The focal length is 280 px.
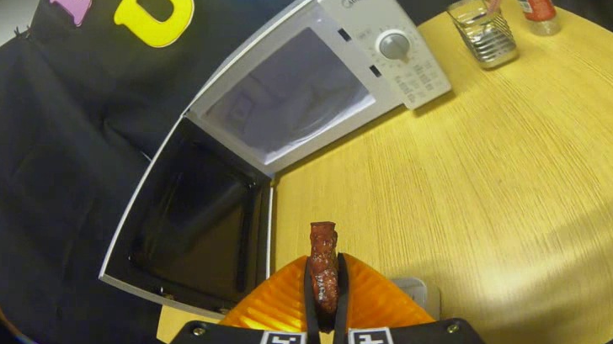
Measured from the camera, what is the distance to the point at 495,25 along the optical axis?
0.848 ft

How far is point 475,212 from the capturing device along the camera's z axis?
0.239m

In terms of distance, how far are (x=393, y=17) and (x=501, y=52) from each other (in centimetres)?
18.2

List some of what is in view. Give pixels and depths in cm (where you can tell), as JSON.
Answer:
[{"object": "red label", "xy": [540, 7]}, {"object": "straw", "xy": [497, 0], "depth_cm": 21.2}, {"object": "white microwave", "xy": [370, 34], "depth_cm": 28.5}, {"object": "orange ribbed bowl", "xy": [370, 303], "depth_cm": 9.5}, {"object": "wooden table", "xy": [520, 172], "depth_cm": 21.8}]

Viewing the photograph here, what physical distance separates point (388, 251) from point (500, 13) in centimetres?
38.6

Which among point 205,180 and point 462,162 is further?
point 205,180

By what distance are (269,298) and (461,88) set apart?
39.6cm

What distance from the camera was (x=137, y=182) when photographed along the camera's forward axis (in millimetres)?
979

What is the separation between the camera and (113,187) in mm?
887

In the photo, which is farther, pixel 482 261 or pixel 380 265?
pixel 380 265

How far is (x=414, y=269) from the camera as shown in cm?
25.4

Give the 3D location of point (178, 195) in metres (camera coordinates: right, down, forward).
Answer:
(-0.175, 0.039, 0.347)

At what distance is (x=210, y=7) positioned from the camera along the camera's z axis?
64.5 centimetres

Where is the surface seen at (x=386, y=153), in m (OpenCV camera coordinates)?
(0.116, -0.030, 0.385)

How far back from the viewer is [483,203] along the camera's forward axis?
235mm

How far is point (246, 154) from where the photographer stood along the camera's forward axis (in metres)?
0.517

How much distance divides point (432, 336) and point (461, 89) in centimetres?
39.0

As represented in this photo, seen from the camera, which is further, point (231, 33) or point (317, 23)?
point (231, 33)
